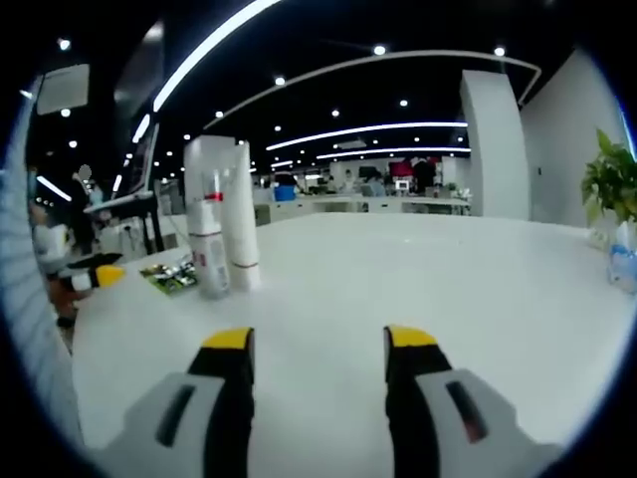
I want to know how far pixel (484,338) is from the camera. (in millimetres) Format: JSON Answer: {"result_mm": 127}
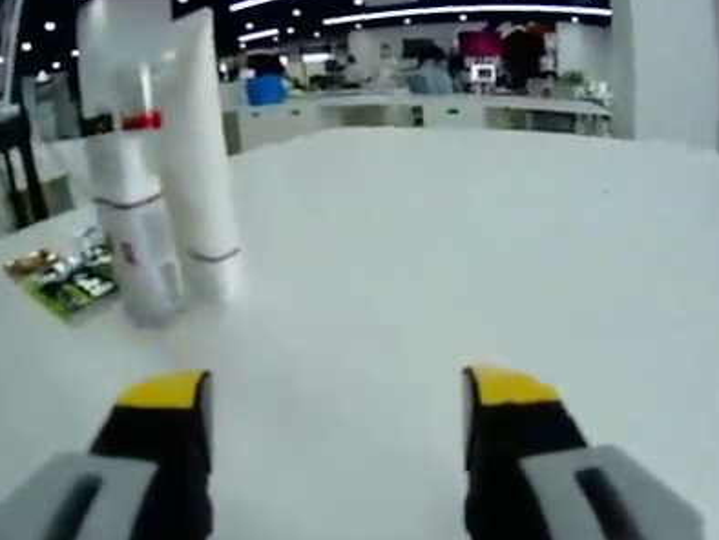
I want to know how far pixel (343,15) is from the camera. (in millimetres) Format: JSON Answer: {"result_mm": 4269}
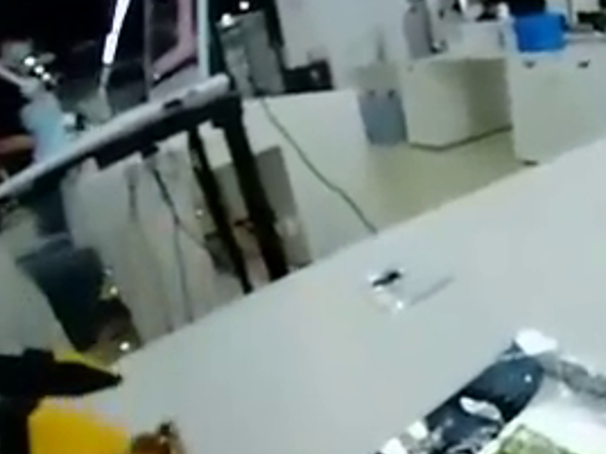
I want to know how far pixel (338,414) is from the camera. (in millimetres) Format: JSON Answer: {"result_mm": 258}
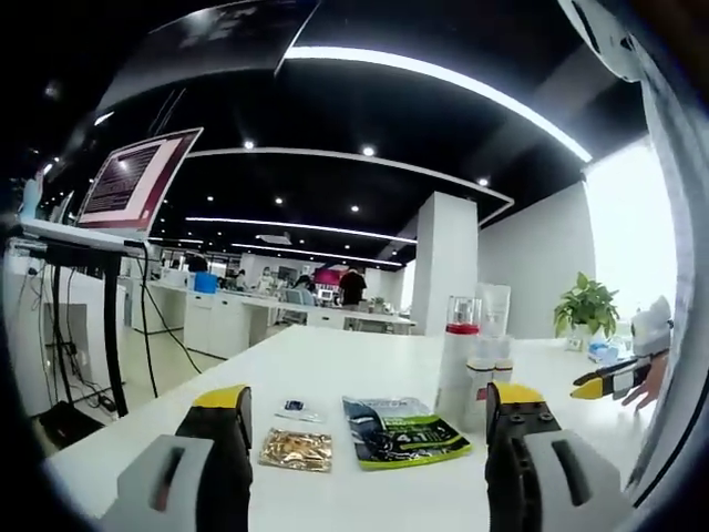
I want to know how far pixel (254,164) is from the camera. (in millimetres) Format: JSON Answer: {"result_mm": 2808}
